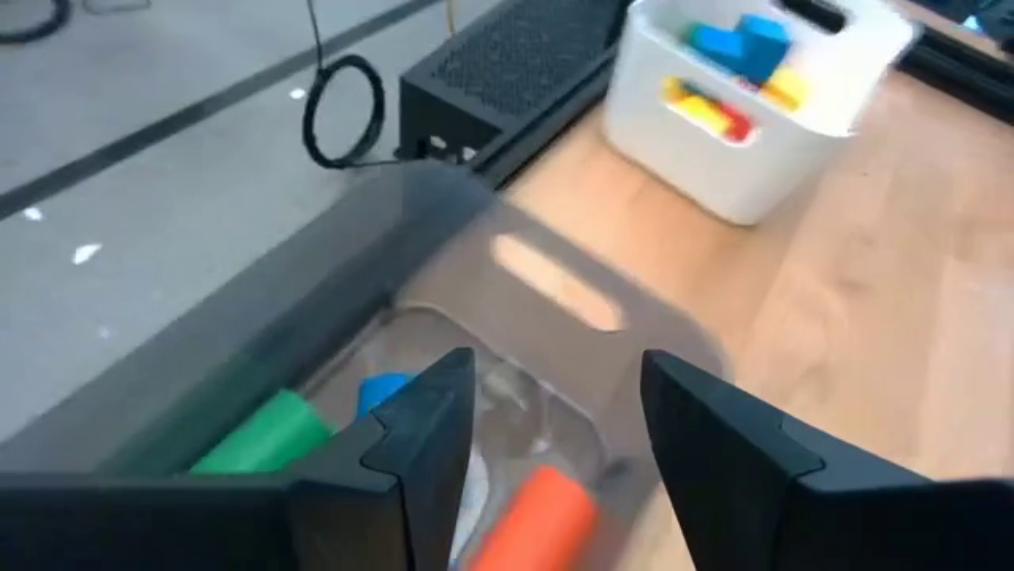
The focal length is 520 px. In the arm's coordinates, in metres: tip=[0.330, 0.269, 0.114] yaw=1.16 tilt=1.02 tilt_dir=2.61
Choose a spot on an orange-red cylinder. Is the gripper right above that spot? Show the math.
Orange-red cylinder: pixel (541, 508)
Going straight down, the gripper lands at: (483, 522)
Error right in the picture ≈ 0.016 m
Error up in the picture ≈ -0.003 m
Picture right, in the arm's axes = (cos(yaw), sin(yaw)) = (cos(1.16), sin(1.16)) = (0.399, 0.917)
Picture up, in the arm's axes = (-sin(yaw), cos(yaw)) = (-0.917, 0.399)
Move = error right × picture right + error up × picture up = 0.016 × (0.399, 0.917) + (-0.003) × (-0.917, 0.399) = (0.009, 0.013) m
Goal = tip + move = (0.330, 0.269) + (0.009, 0.013) = (0.339, 0.282) m
Distance to move = √(0.009² + 0.013²) = 0.016 m
Lined up (within 0.02 m)? 0.016 < 0.02, so yes
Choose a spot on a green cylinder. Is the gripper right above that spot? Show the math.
Green cylinder: pixel (260, 440)
Going straight down, the gripper lands at: (483, 522)
Error right in the picture ≈ -0.081 m
Error up in the picture ≈ 0.014 m
Picture right, in the arm's axes = (cos(yaw), sin(yaw)) = (cos(1.16), sin(1.16)) = (0.399, 0.917)
Picture up, in the arm's axes = (-sin(yaw), cos(yaw)) = (-0.917, 0.399)
Move = error right × picture right + error up × picture up = -0.081 × (0.399, 0.917) + 0.014 × (-0.917, 0.399) = (-0.045, -0.069) m
Goal = tip + move = (0.330, 0.269) + (-0.045, -0.069) = (0.285, 0.200) m
Distance to move = √((-0.045)² + (-0.069)²) = 0.082 m
Lined up (within 0.02 m)? 0.082 ≥ 0.02, so no
